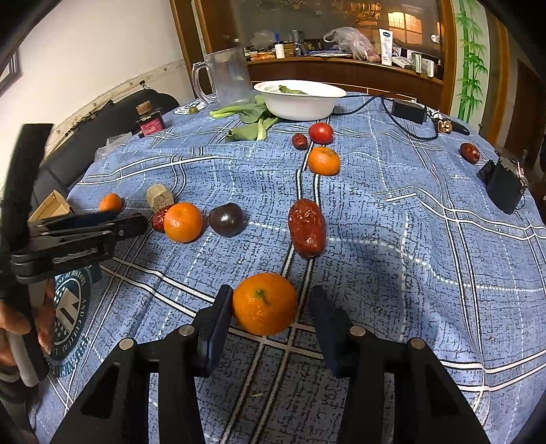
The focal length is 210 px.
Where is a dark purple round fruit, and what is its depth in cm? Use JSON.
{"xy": [227, 219], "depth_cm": 15.6}
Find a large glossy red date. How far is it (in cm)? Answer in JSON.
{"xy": [307, 226], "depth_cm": 13.6}
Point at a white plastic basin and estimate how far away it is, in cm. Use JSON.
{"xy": [300, 99], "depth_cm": 25.0}
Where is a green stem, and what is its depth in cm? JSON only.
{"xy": [260, 293], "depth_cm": 10.2}
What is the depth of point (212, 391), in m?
0.093
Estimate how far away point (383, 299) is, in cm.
11.5
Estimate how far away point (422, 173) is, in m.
0.187
